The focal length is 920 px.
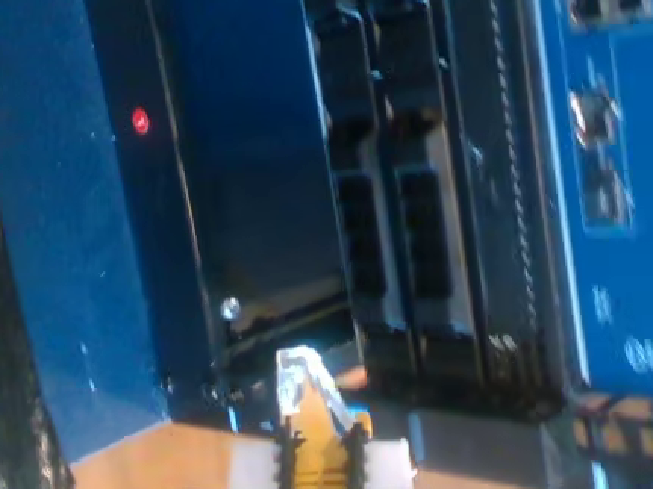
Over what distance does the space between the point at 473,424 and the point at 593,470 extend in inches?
1.69

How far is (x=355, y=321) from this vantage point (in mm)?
348

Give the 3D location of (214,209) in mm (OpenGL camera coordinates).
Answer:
(-52, 16, -427)

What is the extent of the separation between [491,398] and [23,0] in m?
0.26

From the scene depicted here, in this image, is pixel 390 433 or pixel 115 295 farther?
pixel 115 295

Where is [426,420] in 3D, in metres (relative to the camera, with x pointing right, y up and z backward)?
(0.036, -0.063, -0.329)

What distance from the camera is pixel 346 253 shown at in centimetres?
34.0

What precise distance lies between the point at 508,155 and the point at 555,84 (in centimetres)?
2.6

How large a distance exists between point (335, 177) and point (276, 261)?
5.31 inches

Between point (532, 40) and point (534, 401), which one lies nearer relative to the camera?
point (532, 40)

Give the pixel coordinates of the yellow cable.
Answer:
(318, 486)

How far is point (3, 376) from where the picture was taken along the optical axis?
34.4 cm

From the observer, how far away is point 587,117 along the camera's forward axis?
0.28 meters

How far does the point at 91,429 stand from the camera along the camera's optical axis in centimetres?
42.2

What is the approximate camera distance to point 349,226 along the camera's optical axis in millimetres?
336

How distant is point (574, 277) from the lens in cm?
29.8

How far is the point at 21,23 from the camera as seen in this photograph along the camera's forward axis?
401 mm

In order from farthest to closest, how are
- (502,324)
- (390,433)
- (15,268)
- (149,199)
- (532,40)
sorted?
(149,199), (15,268), (390,433), (502,324), (532,40)
